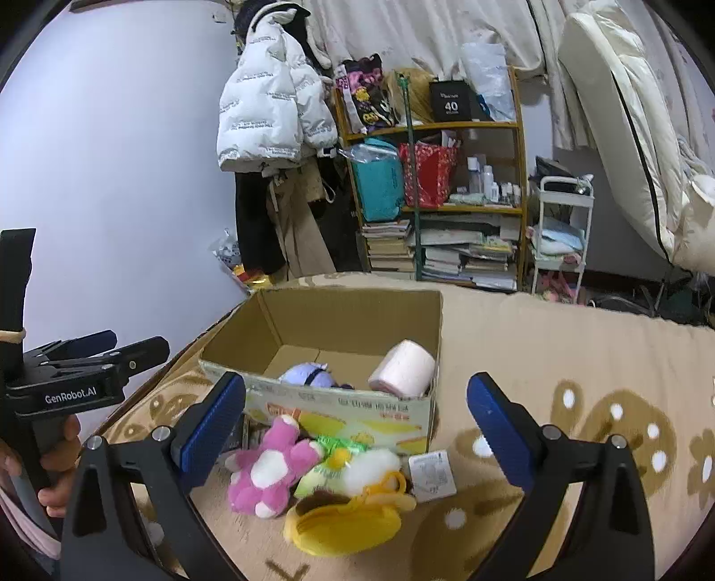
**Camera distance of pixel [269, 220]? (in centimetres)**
105.9 cm.

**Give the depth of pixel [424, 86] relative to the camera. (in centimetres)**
77.3 cm.

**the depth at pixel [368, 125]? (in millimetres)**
910 mm.

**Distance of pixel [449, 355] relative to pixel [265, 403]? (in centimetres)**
24.7 cm.

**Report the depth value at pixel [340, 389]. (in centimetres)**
20.1 cm.

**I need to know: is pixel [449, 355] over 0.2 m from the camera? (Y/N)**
Y.

